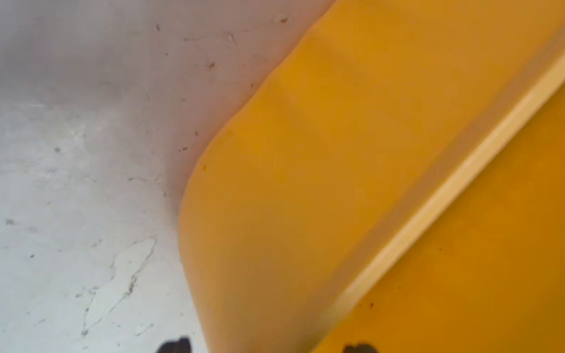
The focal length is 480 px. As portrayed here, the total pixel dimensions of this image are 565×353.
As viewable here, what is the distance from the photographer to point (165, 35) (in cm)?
11.0

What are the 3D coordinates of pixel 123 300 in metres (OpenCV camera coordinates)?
(-0.050, 0.035, 0.158)

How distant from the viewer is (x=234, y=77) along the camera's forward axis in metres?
0.127

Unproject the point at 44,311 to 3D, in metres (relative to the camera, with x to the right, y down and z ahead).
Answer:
(-0.068, 0.035, 0.144)

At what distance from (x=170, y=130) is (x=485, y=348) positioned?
157 millimetres

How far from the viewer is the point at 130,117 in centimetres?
11.9

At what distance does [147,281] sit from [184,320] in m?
0.028

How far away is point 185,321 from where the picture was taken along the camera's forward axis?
180 millimetres

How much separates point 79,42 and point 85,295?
7.7 centimetres

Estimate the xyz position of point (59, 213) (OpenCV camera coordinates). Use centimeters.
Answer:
(-5.8, 0.8, 12.6)

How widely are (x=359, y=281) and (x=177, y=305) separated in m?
0.104

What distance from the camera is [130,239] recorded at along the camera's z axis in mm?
144

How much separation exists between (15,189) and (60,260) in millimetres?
27

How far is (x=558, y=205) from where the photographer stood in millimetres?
206

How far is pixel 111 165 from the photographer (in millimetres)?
125

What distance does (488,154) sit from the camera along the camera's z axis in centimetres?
8.0

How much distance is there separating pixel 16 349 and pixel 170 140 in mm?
75

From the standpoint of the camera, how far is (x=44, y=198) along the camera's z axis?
121mm
